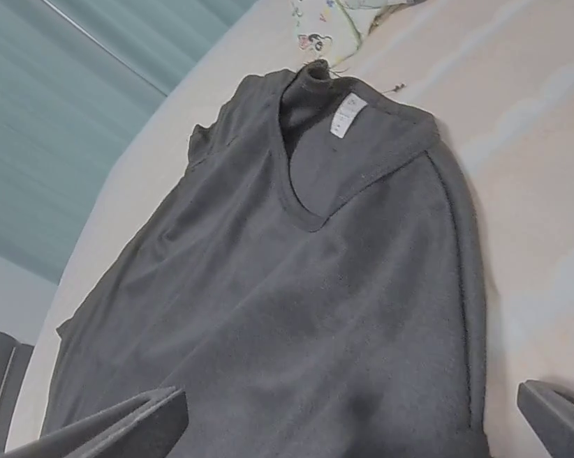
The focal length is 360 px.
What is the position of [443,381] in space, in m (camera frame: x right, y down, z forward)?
(0.048, 0.049, 0.103)

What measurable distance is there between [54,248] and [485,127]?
2.599 meters

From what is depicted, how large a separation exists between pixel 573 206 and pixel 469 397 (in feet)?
0.248

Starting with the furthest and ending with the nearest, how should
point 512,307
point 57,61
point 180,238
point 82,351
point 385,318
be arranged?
point 57,61 > point 82,351 > point 180,238 > point 385,318 > point 512,307

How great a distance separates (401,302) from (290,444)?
74 mm

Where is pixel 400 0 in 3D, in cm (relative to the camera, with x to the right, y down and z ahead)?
(9.2, -19.6, 26.5)

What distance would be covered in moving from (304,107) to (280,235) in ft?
0.335

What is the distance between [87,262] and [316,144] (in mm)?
662

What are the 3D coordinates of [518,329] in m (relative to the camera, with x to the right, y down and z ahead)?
(0.074, 0.034, 0.101)

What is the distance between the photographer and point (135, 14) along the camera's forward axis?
140.0 cm

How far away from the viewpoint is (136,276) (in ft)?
1.285

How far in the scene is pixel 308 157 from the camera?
0.249m

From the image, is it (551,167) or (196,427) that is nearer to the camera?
(551,167)

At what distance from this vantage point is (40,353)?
0.713 metres

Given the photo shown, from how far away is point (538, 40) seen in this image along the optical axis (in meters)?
0.148

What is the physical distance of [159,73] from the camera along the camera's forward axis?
5.219 feet

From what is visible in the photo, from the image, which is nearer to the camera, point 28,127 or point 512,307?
point 512,307

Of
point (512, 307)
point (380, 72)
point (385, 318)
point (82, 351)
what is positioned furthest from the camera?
point (82, 351)

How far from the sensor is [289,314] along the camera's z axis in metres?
0.176

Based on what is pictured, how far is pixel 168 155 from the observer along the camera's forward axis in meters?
0.625

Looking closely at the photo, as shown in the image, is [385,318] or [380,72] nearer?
[385,318]

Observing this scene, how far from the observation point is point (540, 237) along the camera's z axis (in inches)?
4.28

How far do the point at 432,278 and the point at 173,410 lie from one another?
0.097 m
